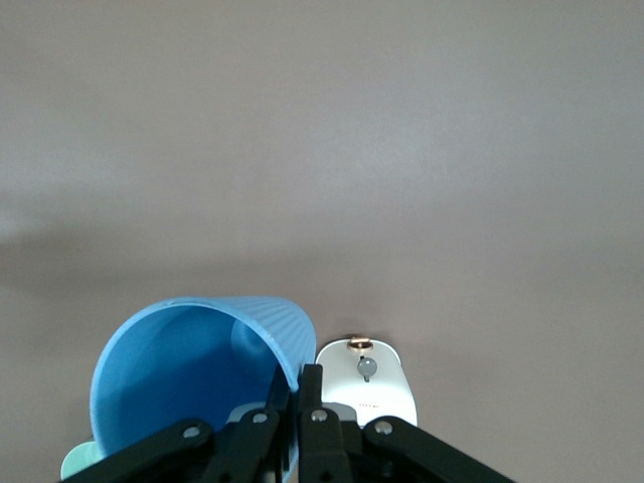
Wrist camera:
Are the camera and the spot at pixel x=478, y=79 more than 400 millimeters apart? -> yes
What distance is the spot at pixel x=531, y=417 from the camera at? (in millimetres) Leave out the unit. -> 643
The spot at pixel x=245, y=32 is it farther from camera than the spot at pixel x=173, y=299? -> yes
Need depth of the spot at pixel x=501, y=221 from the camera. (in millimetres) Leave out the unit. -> 602
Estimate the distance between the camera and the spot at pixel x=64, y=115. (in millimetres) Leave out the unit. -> 596
